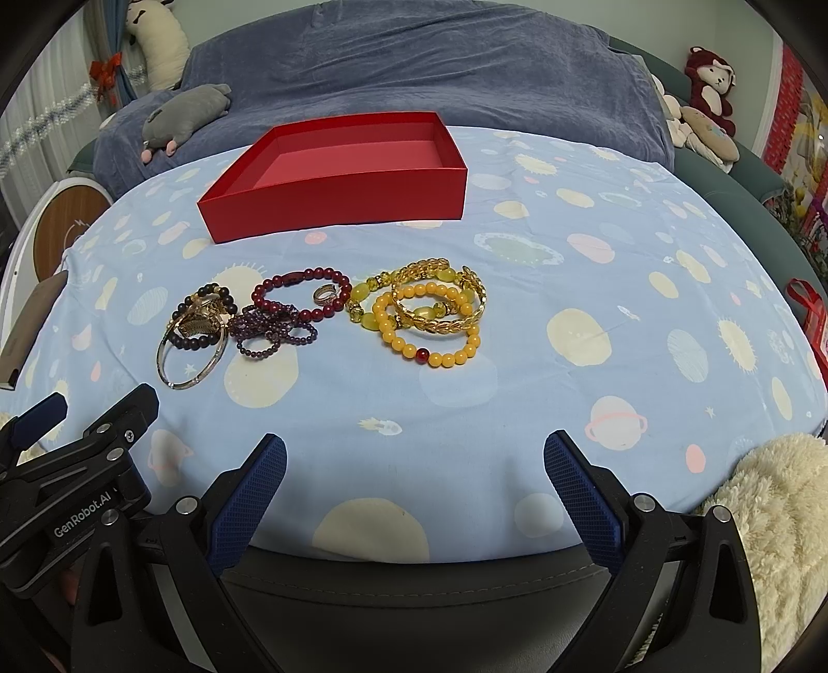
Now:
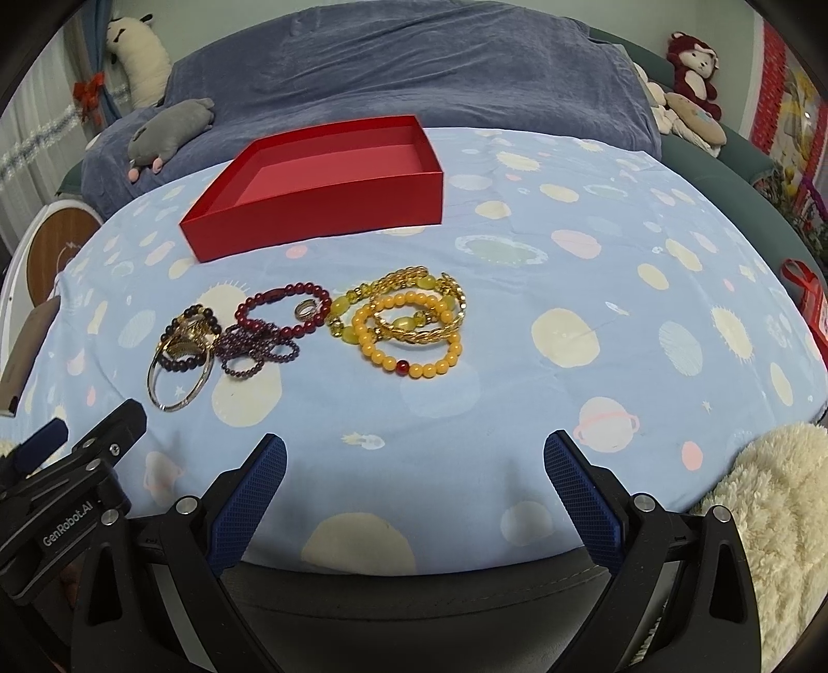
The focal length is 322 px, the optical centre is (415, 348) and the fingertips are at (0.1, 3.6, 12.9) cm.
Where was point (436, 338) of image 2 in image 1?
[456, 329]
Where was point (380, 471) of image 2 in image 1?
[395, 458]
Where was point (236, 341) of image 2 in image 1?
[252, 321]
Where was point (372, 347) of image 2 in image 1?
[393, 334]
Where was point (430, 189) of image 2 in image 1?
[452, 185]
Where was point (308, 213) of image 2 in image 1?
[328, 200]
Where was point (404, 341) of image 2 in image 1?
[424, 330]
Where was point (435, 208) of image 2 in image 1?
[457, 203]
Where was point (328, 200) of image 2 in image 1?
[351, 189]
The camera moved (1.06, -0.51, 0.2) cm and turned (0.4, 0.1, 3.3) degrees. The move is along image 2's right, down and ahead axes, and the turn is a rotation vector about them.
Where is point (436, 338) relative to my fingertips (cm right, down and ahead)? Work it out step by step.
In image 1: (456, 329)
Lens distortion: small
With the camera's turn undone = (456, 329) rotated by (-0.4, -0.1, -3.3) degrees = (454, 329)
Parallax in x = 454 - 436 = 18 px
Pixels from centre = 454 - 415 = 39 px
Depth = (focal length · move right - pixels from centre · move ahead) / parallax = (322 · 1.06 - 39 · 0.2) / 18 = (341.32 - 7.8) / 18 = 333.52 / 18 = 18.5 cm
Right of the camera = (x - centre x) · depth / focal length = (436 - 415) · 18.5 / 322 = 1.2 cm
Down from the camera = (y - centre y) · depth / focal length = (338 - 348) · 18.5 / 322 = -0.6 cm
Offset = (right, down, depth) - fingertips = (1.2, -0.6, 18.5) - (0.1, 3.6, 12.9) = (1.1, -4.2, 5.6) cm
Would the fingertips close on that exact spot? no
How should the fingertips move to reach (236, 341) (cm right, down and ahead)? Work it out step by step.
In image 1: (252, 321)
Lens distortion: too large to triangulate
Depth by eye ≈ 18.9 cm
Right of the camera ≈ -11.9 cm
Down from the camera ≈ -0.5 cm
Offset = (right, down, depth) - fingertips = (-11.9, -0.5, 18.9) - (0.1, 3.6, 12.9) = (-12.0, -4.1, 6.0) cm
Would the fingertips close on that exact spot? no
